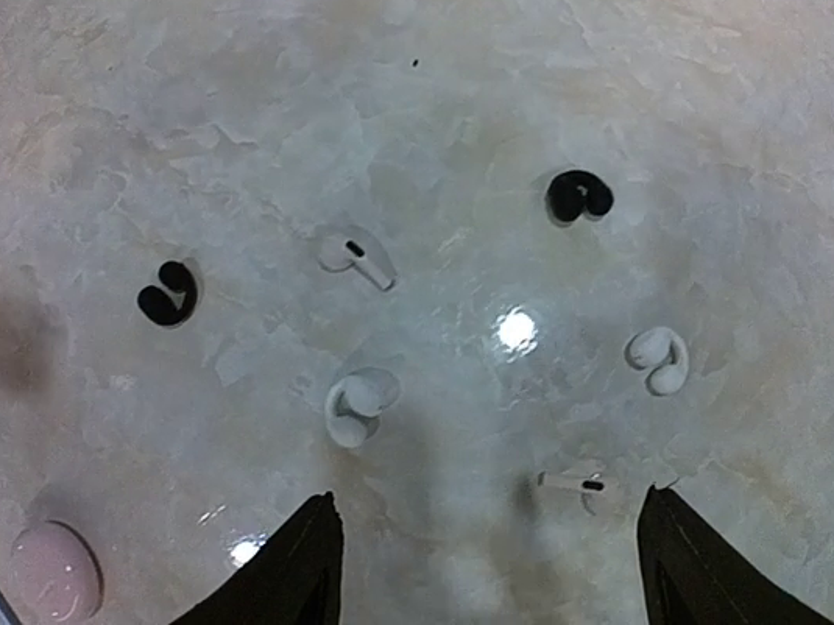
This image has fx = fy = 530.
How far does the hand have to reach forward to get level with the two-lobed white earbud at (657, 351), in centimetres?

For the fingertips to be even with the two-lobed white earbud at (657, 351), the arm must advance 10.3 cm.

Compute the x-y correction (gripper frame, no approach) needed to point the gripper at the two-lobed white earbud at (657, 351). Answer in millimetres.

In gripper coordinates, pointing the fingers straight at the two-lobed white earbud at (657, 351) calls for a shift of 68 mm to the right and 34 mm down.

